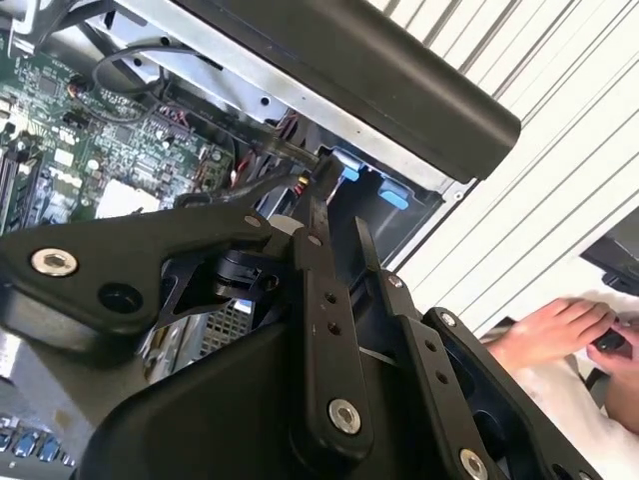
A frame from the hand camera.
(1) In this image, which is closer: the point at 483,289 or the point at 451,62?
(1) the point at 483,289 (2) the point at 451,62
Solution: 2
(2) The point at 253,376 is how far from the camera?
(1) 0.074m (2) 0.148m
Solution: 1
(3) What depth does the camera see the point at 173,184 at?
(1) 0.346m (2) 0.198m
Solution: 1
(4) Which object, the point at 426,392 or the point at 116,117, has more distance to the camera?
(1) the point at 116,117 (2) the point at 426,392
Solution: 1
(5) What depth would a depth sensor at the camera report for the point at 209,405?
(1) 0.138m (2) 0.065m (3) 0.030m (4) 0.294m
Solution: 2
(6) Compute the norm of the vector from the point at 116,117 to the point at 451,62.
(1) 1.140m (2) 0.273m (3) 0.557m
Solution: 2
